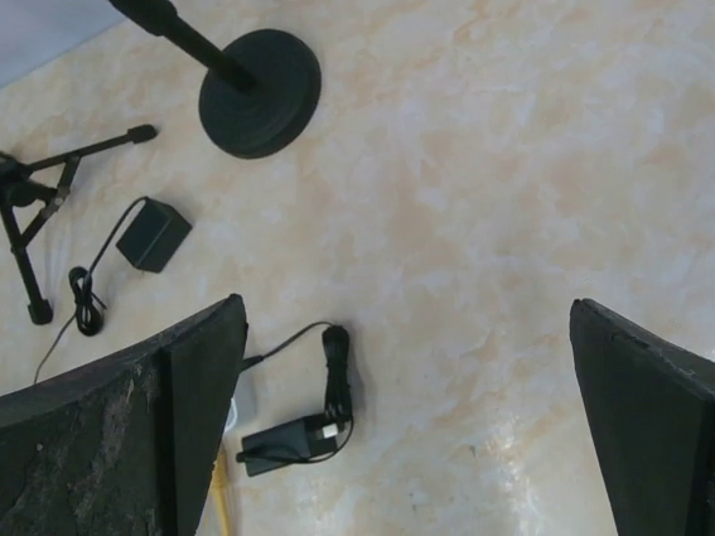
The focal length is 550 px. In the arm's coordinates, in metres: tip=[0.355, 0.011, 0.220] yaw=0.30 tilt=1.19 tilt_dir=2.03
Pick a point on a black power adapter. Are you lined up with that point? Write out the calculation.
Black power adapter: pixel (286, 442)
Where the gripper would land if lowered vertically: (528, 360)
Gap right in the image ~ -0.147 m
Gap up in the image ~ -0.049 m
Image right, in the arm's axes = (cos(yaw), sin(yaw)) = (cos(0.30), sin(0.30)) = (0.955, 0.296)
Image up, in the arm's axes = (-sin(yaw), cos(yaw)) = (-0.296, 0.955)
Move = gap right * image right + gap up * image up = -0.147 * (0.955, 0.296) + (-0.049) * (-0.296, 0.955) = (-0.126, -0.090) m
Target = tip + move = (0.355, 0.011) + (-0.126, -0.090) = (0.229, -0.079) m
Distance to move = sqrt((-0.126)**2 + (-0.090)**2) = 0.155 m
Lined up (within 0.02 m)? 0.155 >= 0.02, so no
